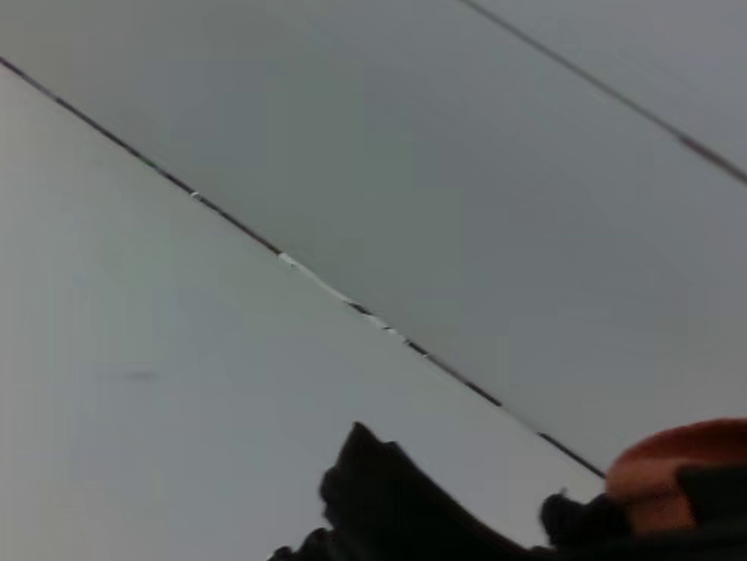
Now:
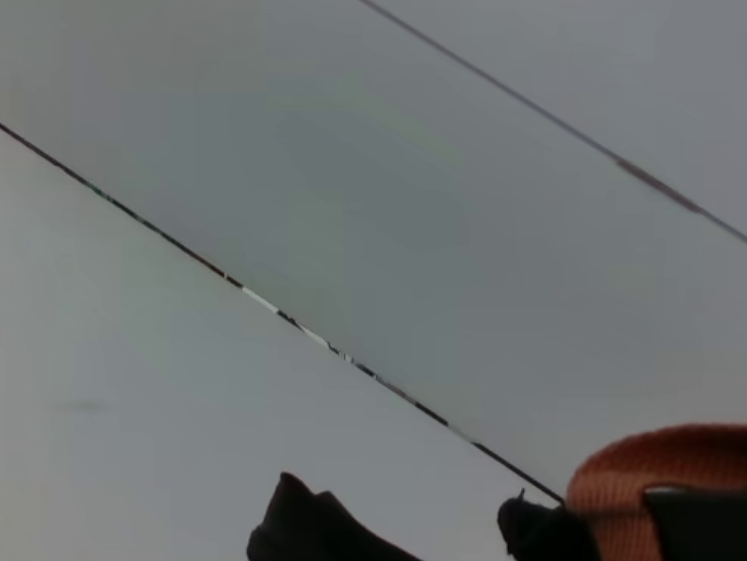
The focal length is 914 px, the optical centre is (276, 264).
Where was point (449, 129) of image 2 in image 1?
[500, 106]
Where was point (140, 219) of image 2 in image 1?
[196, 195]
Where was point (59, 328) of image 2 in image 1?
[119, 298]
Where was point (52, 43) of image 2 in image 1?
[116, 23]
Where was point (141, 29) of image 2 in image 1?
[202, 9]
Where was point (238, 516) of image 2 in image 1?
[287, 482]
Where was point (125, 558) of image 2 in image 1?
[178, 519]
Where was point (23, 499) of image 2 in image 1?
[83, 460]
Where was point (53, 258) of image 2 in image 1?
[113, 232]
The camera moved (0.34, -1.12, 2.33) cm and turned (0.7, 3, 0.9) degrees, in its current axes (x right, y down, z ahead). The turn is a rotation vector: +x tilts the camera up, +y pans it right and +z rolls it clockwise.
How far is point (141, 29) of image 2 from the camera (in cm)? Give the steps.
In image 1: (202, 9)
Lens distortion: small
With the camera's turn undone = (202, 9) rotated by (-0.7, -3, -0.9) degrees = (150, 21)
Shift in x = 150 − 141 = 9 px, too small to triangulate
Depth ≈ 63.1 cm
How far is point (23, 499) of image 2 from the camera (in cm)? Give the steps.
In image 1: (83, 460)
Lens distortion: small
With the camera's turn undone = (83, 460) rotated by (-0.7, -3, -0.9) degrees = (35, 478)
Shift in y = 478 − 499 = -21 px
Pixels from centre = 478 − 264 = 214 px
Depth = (focal length × move down − pixels from centre × move ahead) ÷ shift = (914 × (-1.12) − 214 × 2.33) ÷ (-21) = (-1023.68 − 498.62) ÷ (-21) = -1522.3 ÷ (-21) = 72.5 cm
